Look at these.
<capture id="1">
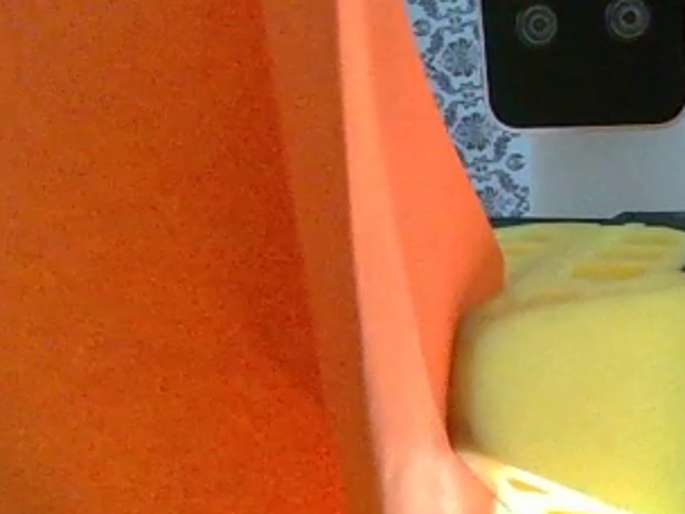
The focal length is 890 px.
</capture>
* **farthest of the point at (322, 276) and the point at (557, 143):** the point at (557, 143)
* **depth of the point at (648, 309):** 101 millimetres
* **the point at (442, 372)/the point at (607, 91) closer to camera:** the point at (442, 372)
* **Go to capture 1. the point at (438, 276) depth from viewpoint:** 92 millimetres
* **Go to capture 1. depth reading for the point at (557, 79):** 174 millimetres
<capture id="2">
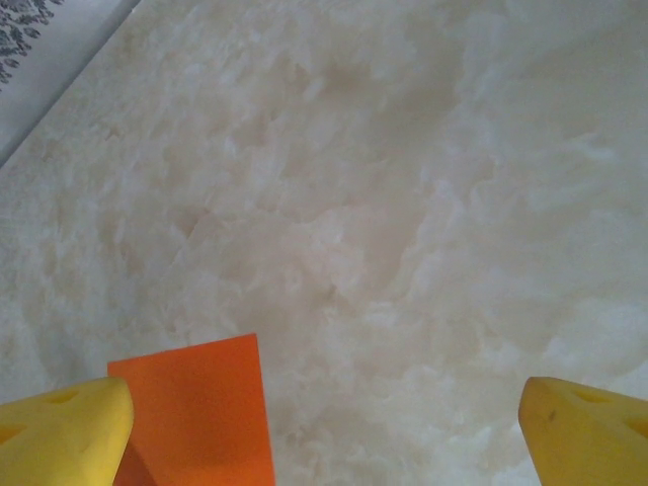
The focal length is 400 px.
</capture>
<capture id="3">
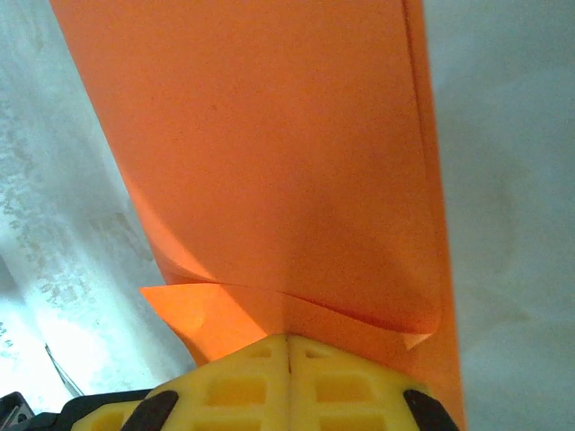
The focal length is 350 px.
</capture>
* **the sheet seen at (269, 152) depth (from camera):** 71 millimetres
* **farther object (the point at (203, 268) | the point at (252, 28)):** the point at (203, 268)
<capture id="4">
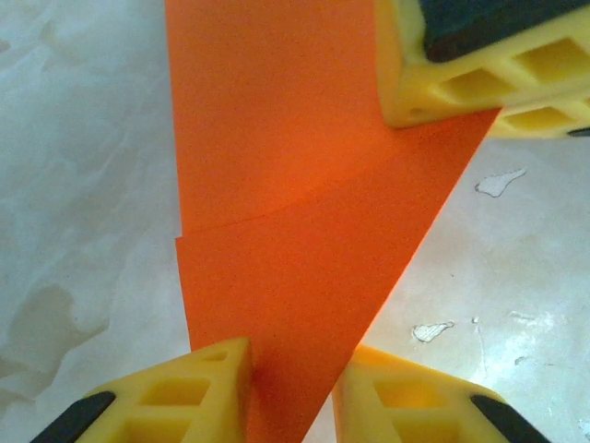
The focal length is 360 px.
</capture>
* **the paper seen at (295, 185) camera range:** 110 millimetres
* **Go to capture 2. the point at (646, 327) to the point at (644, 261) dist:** 25 millimetres
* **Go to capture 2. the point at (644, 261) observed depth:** 153 millimetres
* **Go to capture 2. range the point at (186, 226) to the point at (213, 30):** 161 millimetres
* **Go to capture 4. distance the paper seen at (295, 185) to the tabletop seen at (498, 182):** 67 millimetres
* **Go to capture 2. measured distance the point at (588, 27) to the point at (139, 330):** 366 millimetres
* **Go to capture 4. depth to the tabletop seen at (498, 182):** 117 millimetres
